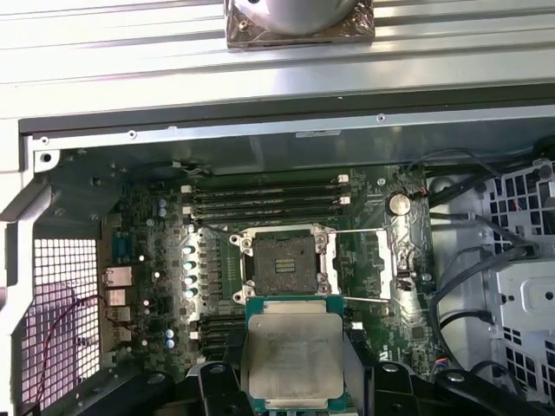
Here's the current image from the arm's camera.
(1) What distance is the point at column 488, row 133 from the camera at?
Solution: Its depth is about 23 cm.
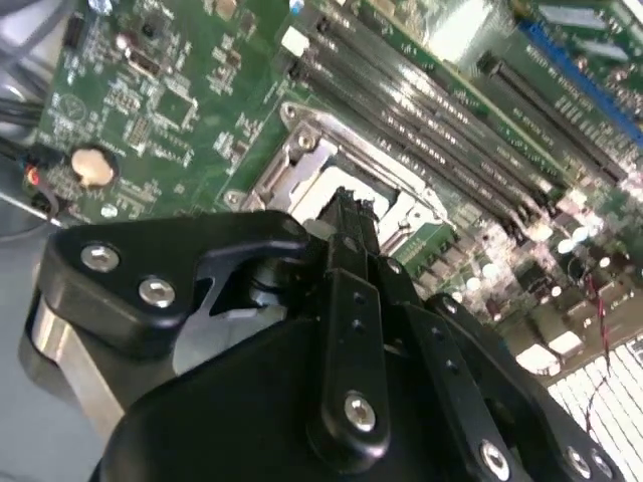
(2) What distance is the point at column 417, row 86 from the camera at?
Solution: Its depth is about 17 cm.
